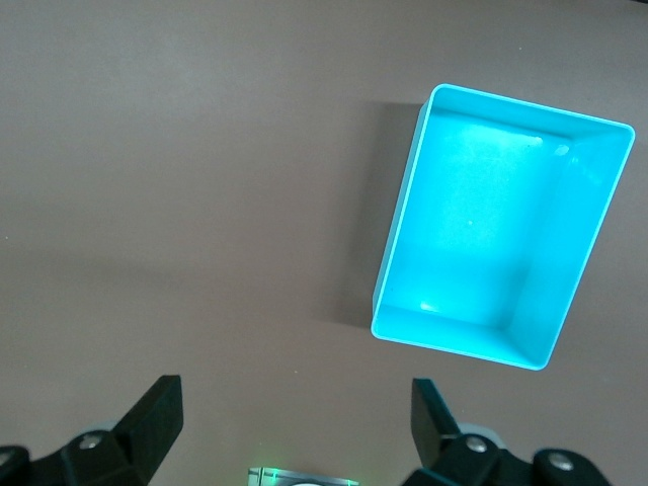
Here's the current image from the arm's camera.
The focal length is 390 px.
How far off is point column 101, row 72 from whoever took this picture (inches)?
21.2 in
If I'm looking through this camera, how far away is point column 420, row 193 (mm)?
566 mm
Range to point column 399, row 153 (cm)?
55.4 cm
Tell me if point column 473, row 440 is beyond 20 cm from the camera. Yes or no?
No
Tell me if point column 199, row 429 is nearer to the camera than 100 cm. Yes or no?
Yes
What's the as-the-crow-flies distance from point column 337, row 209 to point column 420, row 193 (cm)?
12.2 cm
